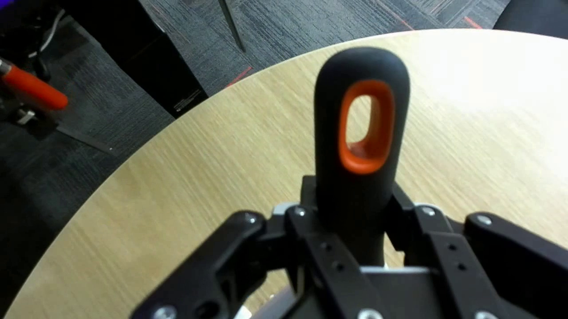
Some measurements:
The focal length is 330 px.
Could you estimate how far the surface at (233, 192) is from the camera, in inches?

12.4

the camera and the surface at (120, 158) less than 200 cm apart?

Yes

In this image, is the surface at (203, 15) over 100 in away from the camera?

No

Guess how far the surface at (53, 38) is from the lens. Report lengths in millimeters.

1279

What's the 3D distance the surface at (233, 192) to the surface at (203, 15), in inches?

45.6

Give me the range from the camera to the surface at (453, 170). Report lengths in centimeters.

31.2

